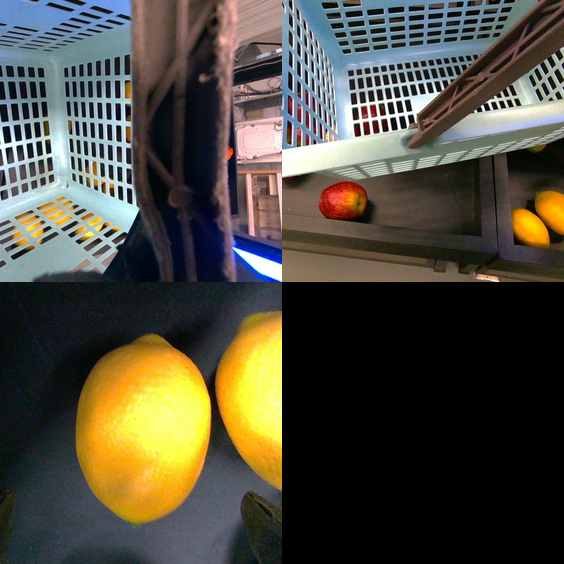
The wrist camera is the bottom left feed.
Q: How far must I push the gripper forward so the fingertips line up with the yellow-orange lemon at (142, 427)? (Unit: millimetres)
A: 16 millimetres
